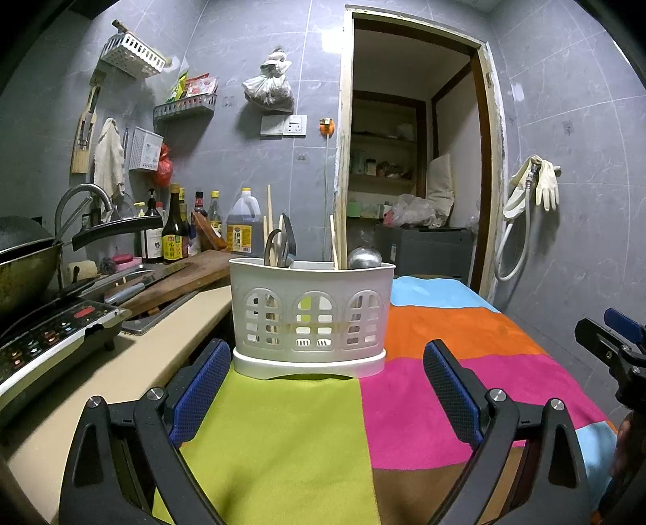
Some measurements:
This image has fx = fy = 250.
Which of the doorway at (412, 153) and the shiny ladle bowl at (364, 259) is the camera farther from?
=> the doorway
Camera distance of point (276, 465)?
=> ~5.7 inches
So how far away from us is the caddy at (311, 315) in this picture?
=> ~9.7 inches
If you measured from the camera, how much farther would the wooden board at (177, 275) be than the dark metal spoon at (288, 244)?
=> ~9.3 inches
